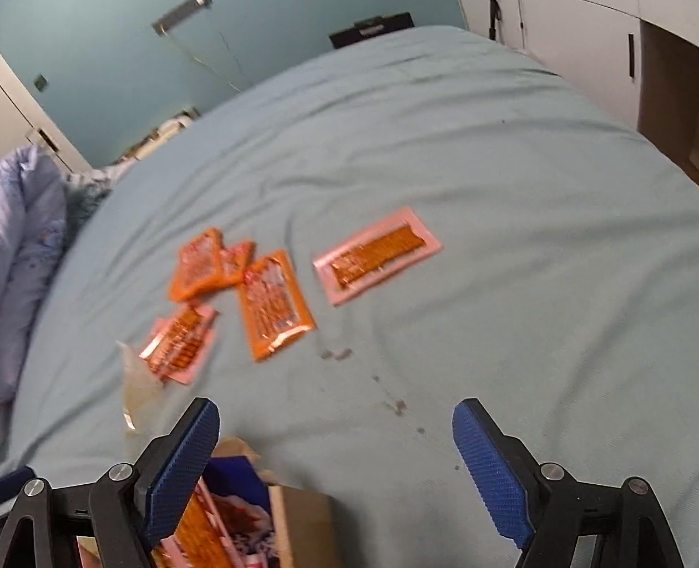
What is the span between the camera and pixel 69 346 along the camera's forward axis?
0.44m

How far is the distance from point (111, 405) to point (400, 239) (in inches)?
14.67

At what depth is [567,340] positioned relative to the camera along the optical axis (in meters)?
0.21

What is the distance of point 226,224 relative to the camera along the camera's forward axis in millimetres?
442

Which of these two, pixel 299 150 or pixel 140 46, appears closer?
pixel 299 150

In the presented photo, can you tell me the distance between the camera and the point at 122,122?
5.167 ft

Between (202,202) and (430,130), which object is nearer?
(430,130)

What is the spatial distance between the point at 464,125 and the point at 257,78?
161.2cm

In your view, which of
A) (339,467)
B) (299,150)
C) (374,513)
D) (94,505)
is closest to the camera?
(94,505)

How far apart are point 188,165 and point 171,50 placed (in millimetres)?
1343

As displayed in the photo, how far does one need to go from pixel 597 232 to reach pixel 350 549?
31.1cm

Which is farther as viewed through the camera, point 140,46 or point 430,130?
point 140,46

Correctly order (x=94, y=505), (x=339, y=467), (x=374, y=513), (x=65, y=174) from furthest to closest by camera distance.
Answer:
(x=65, y=174)
(x=339, y=467)
(x=374, y=513)
(x=94, y=505)

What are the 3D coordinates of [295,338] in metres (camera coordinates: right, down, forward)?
(-0.045, 0.046, 0.288)

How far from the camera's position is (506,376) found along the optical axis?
0.688 feet

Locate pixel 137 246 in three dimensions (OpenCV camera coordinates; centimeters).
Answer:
(-37.4, -7.4, 53.2)

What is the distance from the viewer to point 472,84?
17.89 inches

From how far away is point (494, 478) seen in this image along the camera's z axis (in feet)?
0.25

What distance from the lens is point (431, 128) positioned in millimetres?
407

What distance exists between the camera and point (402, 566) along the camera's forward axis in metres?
0.15

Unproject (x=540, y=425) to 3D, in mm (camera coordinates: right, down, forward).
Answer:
(121, 86, 181)

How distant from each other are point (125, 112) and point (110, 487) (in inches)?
87.07

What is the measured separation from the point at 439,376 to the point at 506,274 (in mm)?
99
